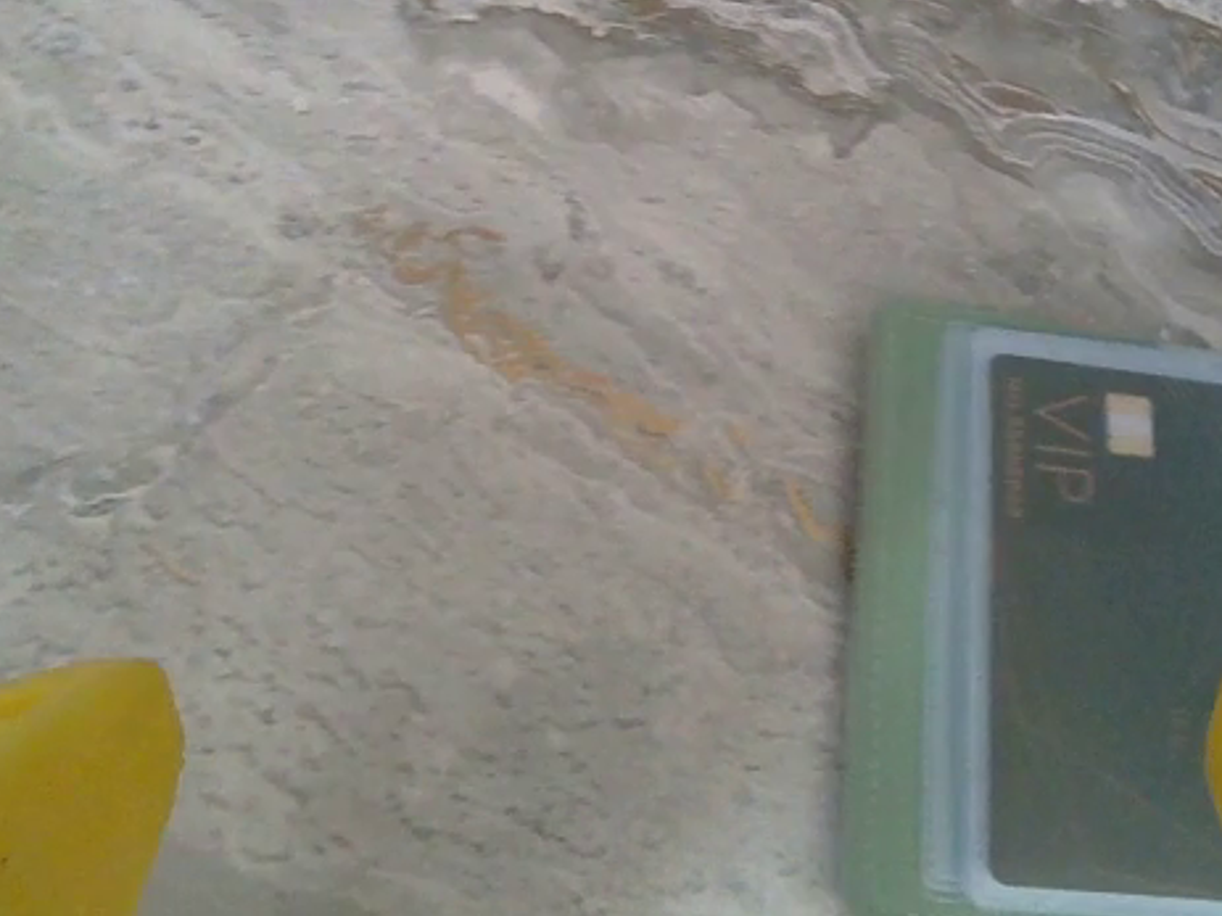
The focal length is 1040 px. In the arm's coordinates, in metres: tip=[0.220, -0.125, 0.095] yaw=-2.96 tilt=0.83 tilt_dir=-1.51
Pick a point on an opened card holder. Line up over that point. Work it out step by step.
Opened card holder: pixel (890, 700)
Going straight down, the gripper lands at: (626, 732)
Gap right in the picture: about 0.044 m
Gap up in the picture: about 0.005 m
Picture right, in the arm's axes = (cos(yaw), sin(yaw)) = (cos(-2.96), sin(-2.96)) = (-0.984, -0.181)
Picture up, in the arm's axes = (-sin(yaw), cos(yaw)) = (0.181, -0.984)
Move = gap right * picture right + gap up * picture up = 0.044 * (-0.984, -0.181) + 0.005 * (0.181, -0.984) = (-0.042, -0.013) m
New position = tip + move = (0.220, -0.125) + (-0.042, -0.013) = (0.178, -0.138) m
Length of the move = sqrt((-0.042)^2 + (-0.013)^2) = 0.044 m
Already lined up (within 0.02 m)? 0.044 >= 0.02, so no
